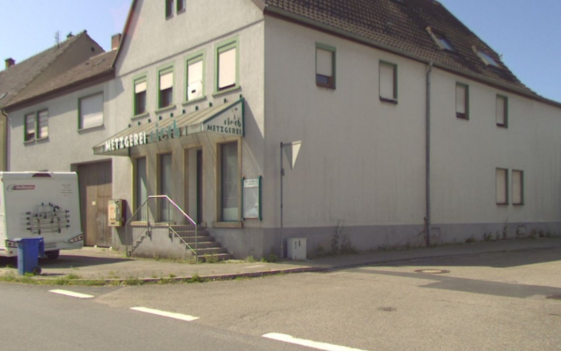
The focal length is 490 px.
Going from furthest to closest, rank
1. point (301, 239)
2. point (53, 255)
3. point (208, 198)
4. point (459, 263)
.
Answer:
1. point (53, 255)
2. point (208, 198)
3. point (301, 239)
4. point (459, 263)

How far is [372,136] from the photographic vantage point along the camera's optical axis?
1664cm

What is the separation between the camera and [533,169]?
77.8 ft

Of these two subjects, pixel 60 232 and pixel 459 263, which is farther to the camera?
pixel 60 232

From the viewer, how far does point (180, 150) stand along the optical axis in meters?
16.6

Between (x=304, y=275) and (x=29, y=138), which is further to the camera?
(x=29, y=138)

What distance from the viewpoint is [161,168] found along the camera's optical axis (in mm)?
17694

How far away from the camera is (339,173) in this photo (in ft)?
51.1

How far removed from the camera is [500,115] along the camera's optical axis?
22.4 meters

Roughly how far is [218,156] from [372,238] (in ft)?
18.8

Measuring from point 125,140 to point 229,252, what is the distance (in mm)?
5134

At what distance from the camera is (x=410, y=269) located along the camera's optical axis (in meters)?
12.1

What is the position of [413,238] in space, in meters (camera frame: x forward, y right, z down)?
(17.71, 4.81, 2.23)

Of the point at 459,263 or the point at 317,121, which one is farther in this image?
the point at 317,121

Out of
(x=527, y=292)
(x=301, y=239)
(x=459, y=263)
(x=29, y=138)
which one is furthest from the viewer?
(x=29, y=138)

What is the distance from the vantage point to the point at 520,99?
23315 millimetres

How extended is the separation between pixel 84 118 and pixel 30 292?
13138mm

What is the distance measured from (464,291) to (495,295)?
517 millimetres

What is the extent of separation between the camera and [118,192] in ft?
64.1

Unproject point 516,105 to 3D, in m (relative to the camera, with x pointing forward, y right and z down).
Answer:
(23.05, 10.93, -3.12)

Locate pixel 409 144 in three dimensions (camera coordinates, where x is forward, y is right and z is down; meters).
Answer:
(17.86, 4.65, -1.06)

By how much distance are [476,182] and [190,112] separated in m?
12.1

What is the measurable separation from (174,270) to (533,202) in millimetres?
18579
